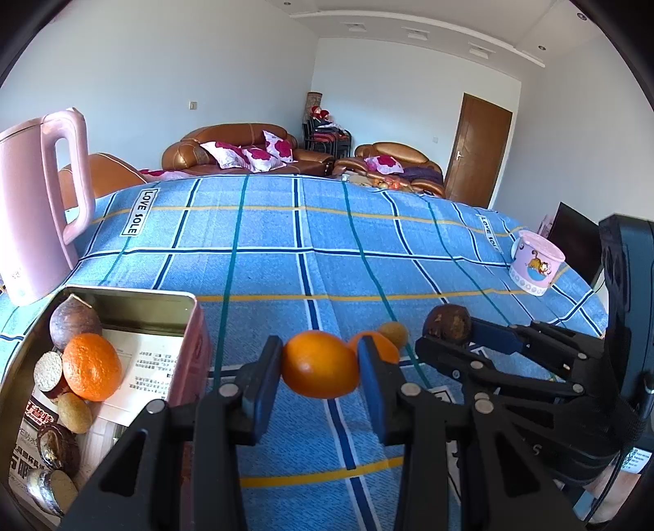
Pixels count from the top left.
Camera-to-spot at pixel x=490, y=376 range?
Somewhere near 9.3 centimetres.
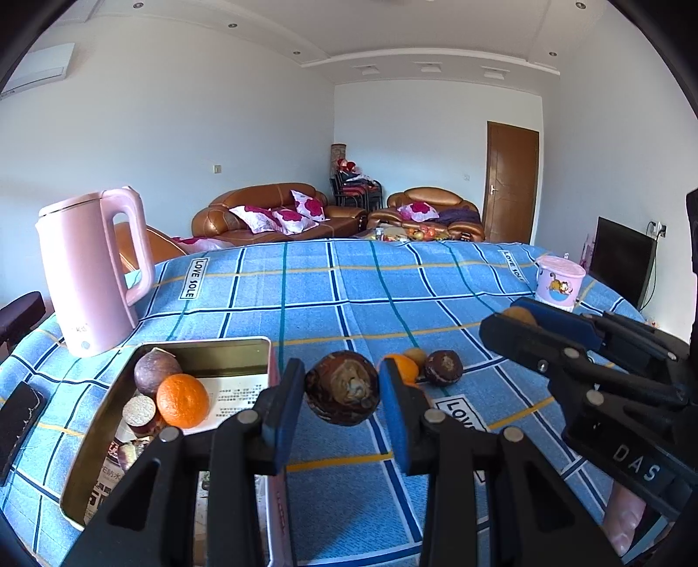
Camera-to-spot at pixel x=447, y=219 range?
Somewhere near 314.2 centimetres.
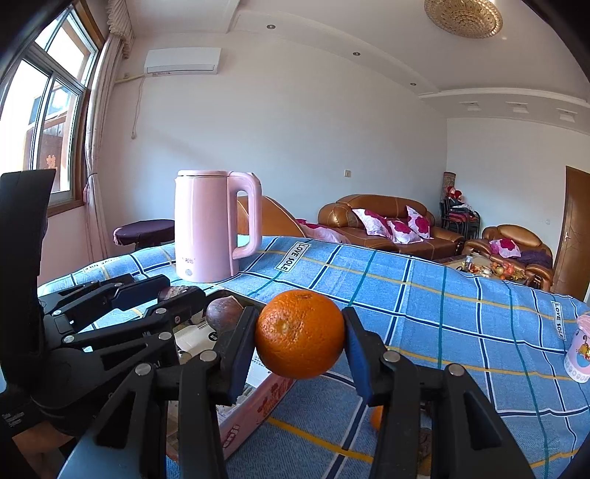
Camera-to-spot at pixel x=352, y=303 range?
Somewhere near 35.5 centimetres.
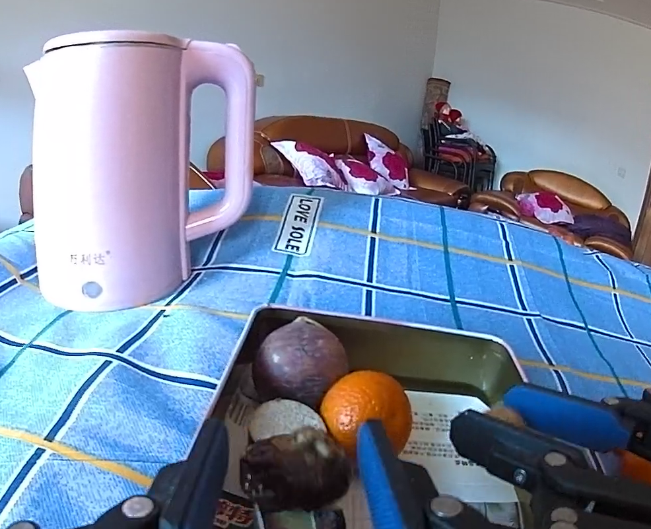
Camera-to-spot at pixel x=570, y=434 range?
Somewhere near 12.7 centimetres.
